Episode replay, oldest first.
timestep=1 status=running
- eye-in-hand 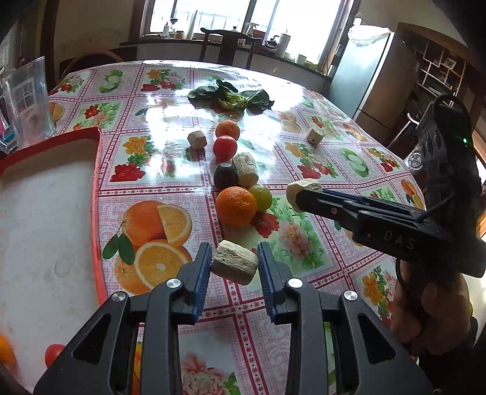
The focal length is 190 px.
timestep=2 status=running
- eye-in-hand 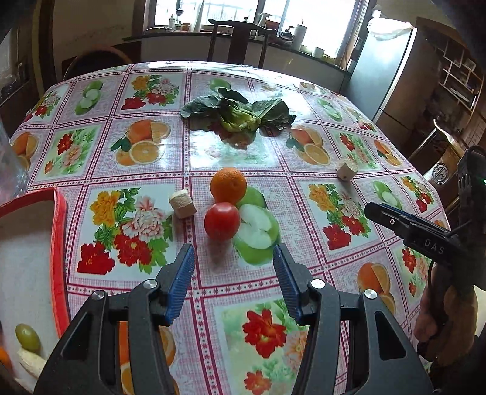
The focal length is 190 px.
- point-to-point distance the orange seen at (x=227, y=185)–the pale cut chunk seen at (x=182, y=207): 46 millimetres.
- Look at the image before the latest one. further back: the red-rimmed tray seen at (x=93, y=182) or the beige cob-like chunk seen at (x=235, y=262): The red-rimmed tray.
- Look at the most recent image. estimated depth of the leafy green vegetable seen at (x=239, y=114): 238 millimetres.
